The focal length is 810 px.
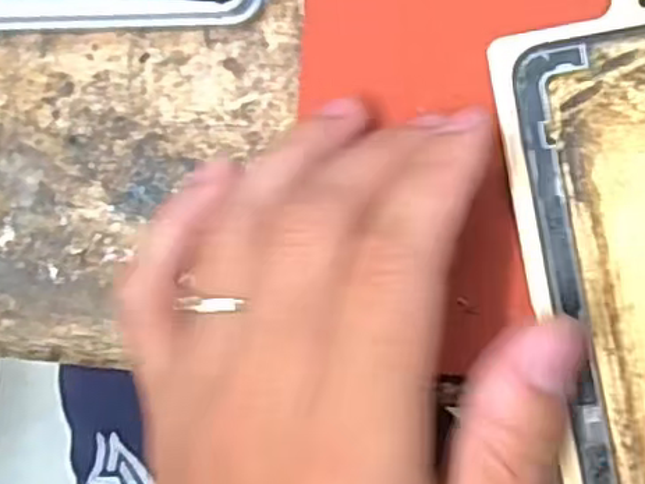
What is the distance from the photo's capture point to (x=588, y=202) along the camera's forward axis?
21.1 centimetres

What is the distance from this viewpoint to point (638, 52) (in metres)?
0.206

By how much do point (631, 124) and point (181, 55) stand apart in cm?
13.1

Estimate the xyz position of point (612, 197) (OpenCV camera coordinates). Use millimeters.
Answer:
(78, -12, 210)

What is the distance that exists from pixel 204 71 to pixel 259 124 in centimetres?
2.3

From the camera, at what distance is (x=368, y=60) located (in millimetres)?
224

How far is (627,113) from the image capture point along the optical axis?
8.16 inches

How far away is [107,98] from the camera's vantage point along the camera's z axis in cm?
24.6

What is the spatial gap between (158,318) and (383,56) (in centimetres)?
9.3

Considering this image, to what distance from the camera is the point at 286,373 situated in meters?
0.177

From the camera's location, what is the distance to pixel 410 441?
172mm

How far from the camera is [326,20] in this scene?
22.6cm

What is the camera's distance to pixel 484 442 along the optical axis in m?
0.183

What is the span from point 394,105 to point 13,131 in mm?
117

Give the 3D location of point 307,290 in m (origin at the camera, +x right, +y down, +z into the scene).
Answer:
(-0.003, 0.010, 0.177)

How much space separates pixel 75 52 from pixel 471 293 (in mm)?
137

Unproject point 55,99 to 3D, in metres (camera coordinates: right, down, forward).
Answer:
(-0.079, -0.043, 0.249)
